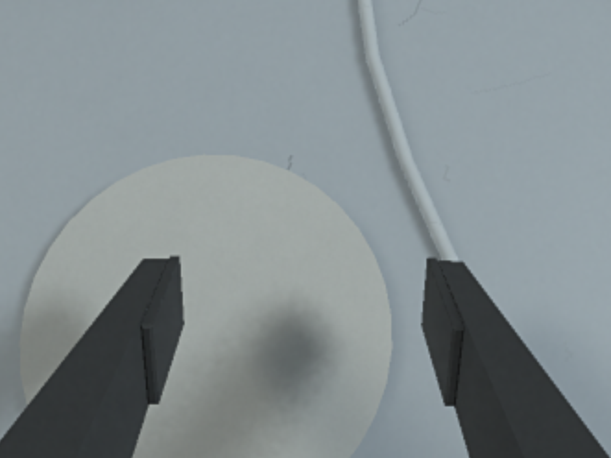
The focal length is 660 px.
Prompt: How far is the coaster near (x=246, y=340) from where the picture was taken?
Response: Close to 0.162 m.

Prompt: Can you estimate how far the surface at (x=584, y=403) is from the coaster near (x=246, y=340)?
Response: My estimate is 0.085 m.

Prompt: How far does the surface at (x=120, y=106) lie from the point of view of this shot?
Response: Looks like 0.180 m.

